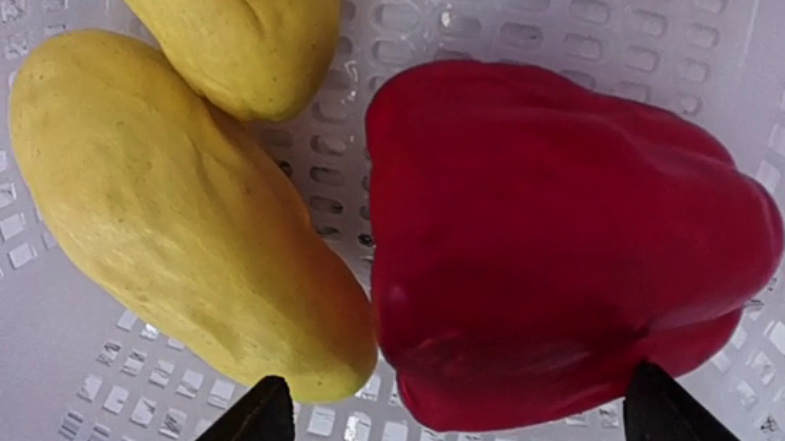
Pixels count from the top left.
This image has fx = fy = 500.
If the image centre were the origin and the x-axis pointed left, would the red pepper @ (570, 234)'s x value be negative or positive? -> negative
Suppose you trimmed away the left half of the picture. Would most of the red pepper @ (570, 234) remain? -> yes
